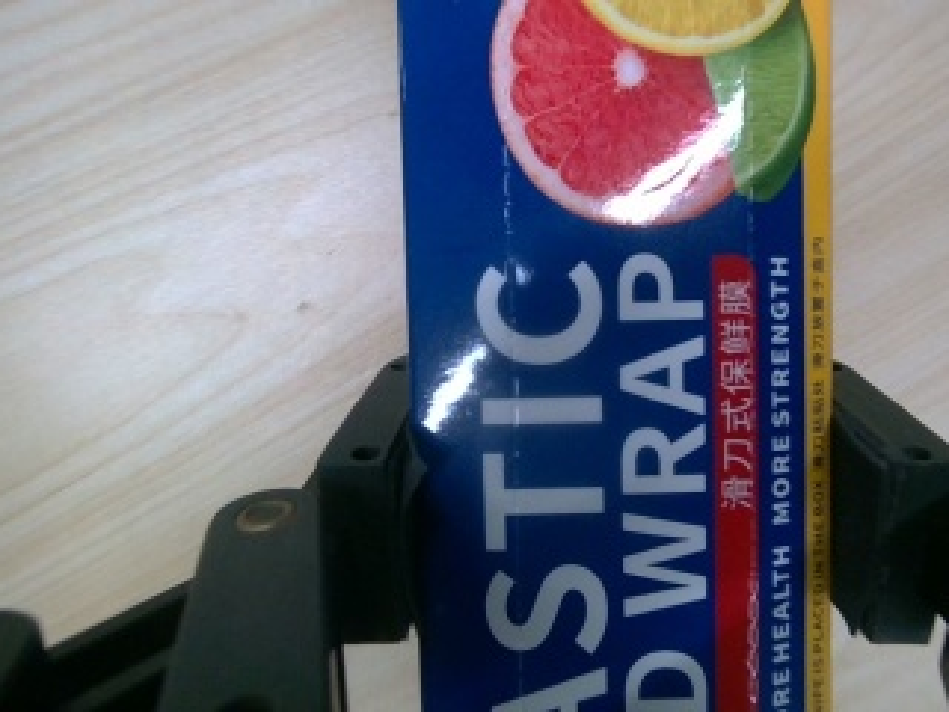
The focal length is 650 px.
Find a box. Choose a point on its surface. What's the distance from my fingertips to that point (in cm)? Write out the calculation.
Where the fingertips would meet: at (600, 399), depth ≈ 11.4 cm
Box: at (618, 126), depth ≈ 8.1 cm
Forward = object depth − fingertip depth = 8.1 − 11.4 = -3.3 cm
Right of the fingertips ≈ -0.1 cm
Down from the fingertips ≈ -3.6 cm
Straight-line distance = √(forward² + right² + down²) = √((-3.3)² + (-0.1)² + (-3.6)²) = 4.9 cm
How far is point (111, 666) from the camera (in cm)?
6.2
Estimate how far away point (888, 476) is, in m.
0.073
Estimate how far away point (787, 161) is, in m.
0.082
